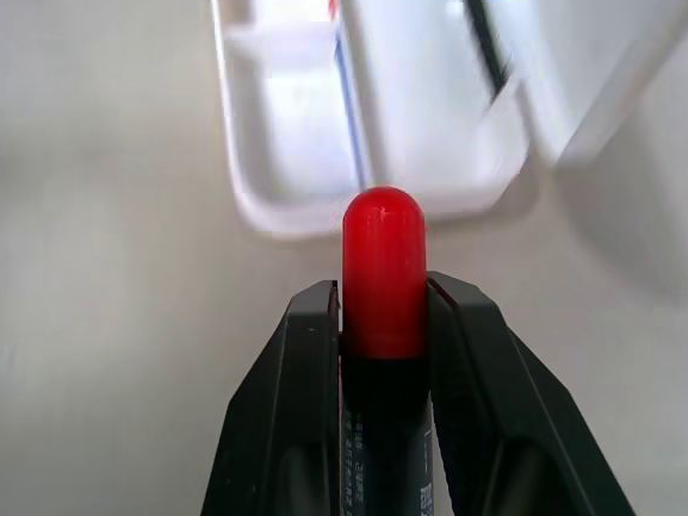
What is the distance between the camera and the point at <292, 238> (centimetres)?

~14.8 centimetres.

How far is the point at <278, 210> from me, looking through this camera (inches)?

~5.9 inches.

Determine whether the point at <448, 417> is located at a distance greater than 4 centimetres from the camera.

Yep.

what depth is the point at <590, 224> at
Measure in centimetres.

~15.0 centimetres.

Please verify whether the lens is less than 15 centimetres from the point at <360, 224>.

Yep.

